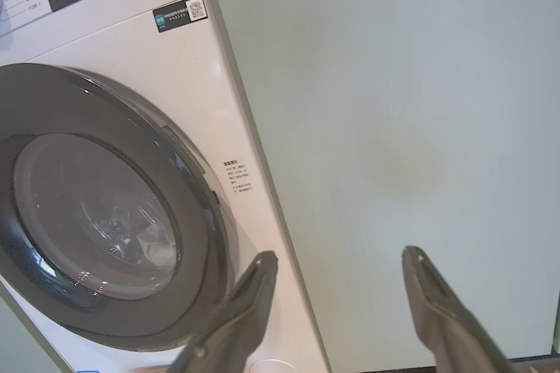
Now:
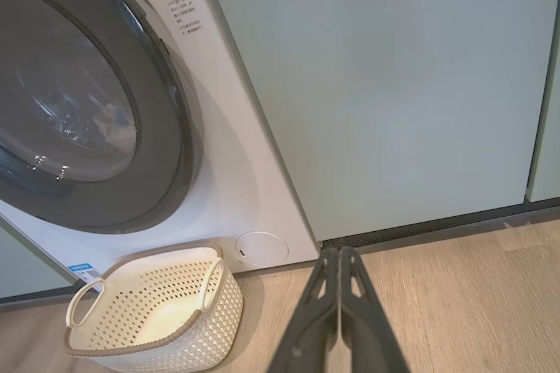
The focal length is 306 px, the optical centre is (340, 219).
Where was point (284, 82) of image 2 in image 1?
[319, 232]
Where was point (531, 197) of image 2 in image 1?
[559, 348]
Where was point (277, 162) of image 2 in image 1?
[303, 298]
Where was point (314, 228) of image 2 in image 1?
[331, 361]
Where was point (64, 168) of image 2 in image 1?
[103, 284]
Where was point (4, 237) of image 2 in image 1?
[25, 335]
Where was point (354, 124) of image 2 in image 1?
[380, 271]
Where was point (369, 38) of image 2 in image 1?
[399, 204]
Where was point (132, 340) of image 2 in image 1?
out of view
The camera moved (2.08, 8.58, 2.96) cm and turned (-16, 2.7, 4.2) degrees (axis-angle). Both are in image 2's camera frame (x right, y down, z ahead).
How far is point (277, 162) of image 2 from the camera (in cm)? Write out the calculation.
In image 1: (303, 298)
Lens distortion: small
Corrected for the turn = (303, 298) rotated by (16, -2.7, -4.2) degrees = (292, 214)
Disparity in y = 214 - 162 = 52 px
Pixels from centre = 214 - 219 = -5 px
Depth = (focal length · move down - pixels from centre · move ahead) / disparity = (306 · 8.58 - (-5) · 2.96) / 52 = (2625.48 - (-14.8)) / 52 = 2640.28 / 52 = 50.8 cm
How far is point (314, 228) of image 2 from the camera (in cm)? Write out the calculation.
In image 1: (331, 361)
Lens distortion: small
Corrected for the turn = (331, 361) rotated by (16, -2.7, -4.2) degrees = (324, 268)
Disparity in y = 268 - 228 = 40 px
Pixels from centre = 268 - 219 = 49 px
Depth = (focal length · move down - pixels from centre · move ahead) / disparity = (306 · 8.58 - 49 · 2.96) / 40 = (2625.48 - 145.04) / 40 = 2480.44 / 40 = 62.0 cm
